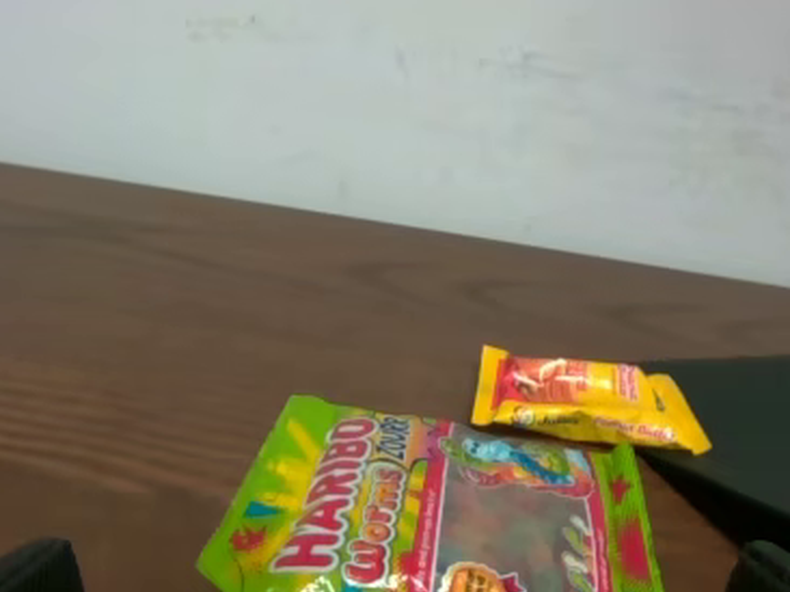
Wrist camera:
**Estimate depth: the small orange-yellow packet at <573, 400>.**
Around 37.6 cm.

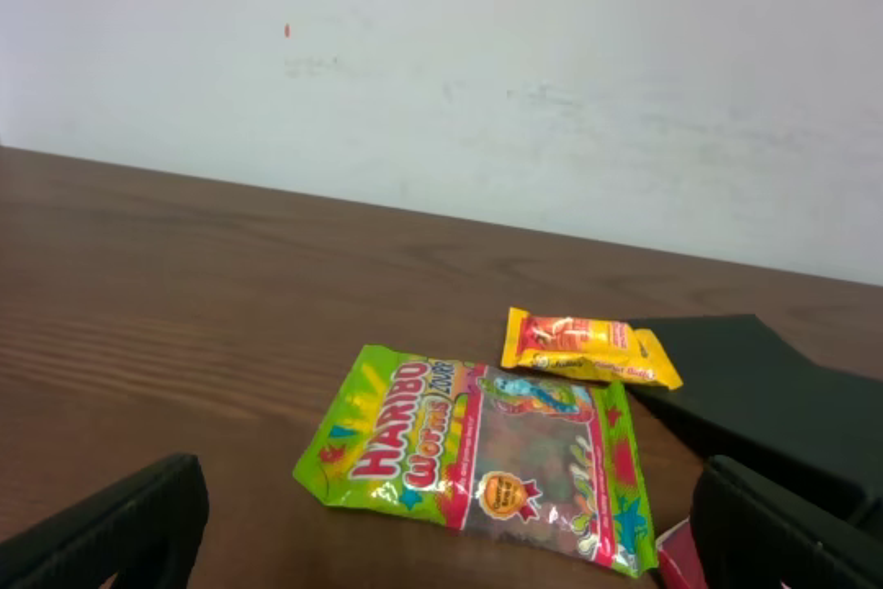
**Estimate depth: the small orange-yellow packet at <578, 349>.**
Around 37.6 cm.

